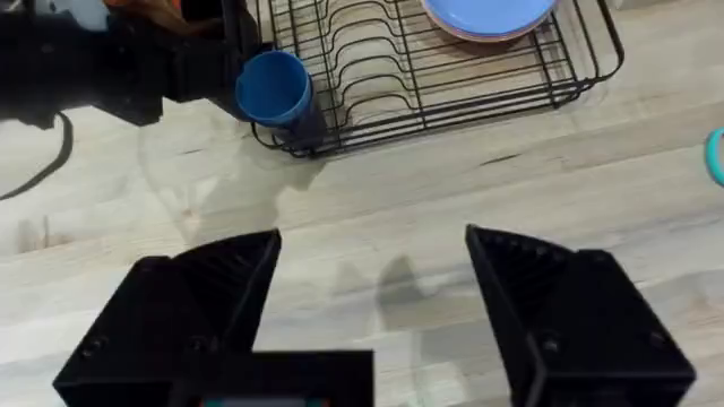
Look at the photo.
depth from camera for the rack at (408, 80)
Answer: 54.8 centimetres
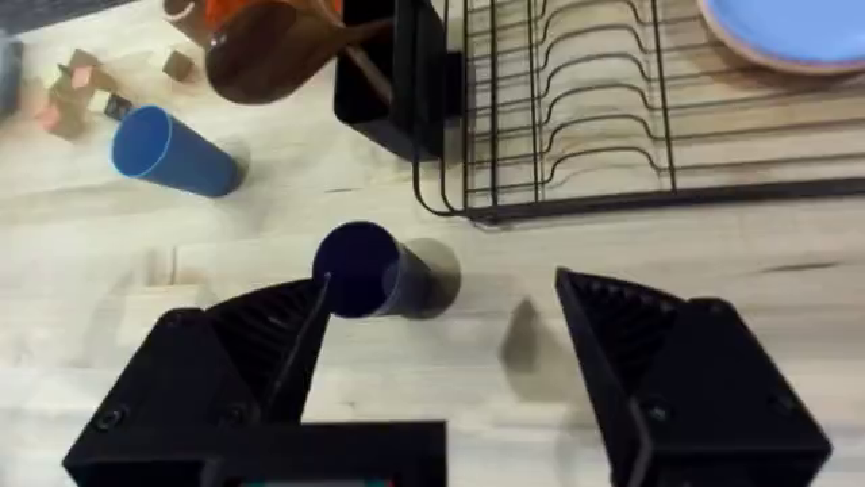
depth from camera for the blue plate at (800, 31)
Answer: 37.3 centimetres
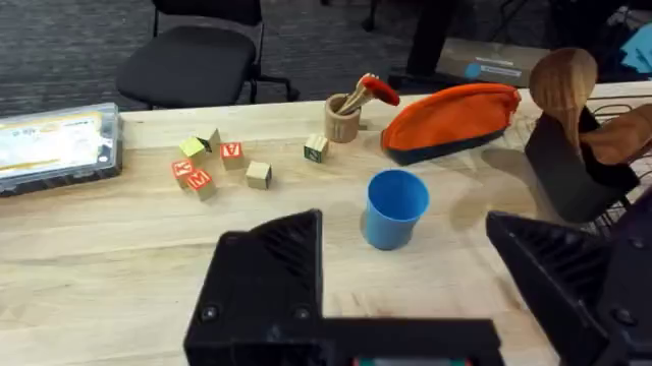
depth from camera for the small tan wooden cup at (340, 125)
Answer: 59.5 centimetres
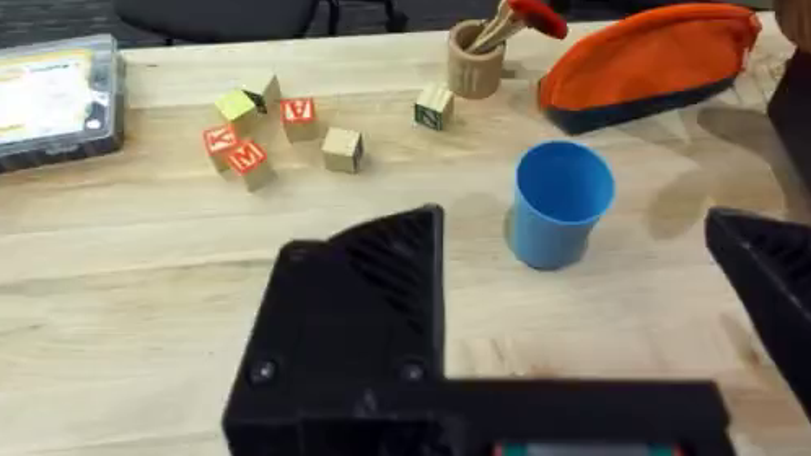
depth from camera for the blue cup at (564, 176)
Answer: 49.5 centimetres
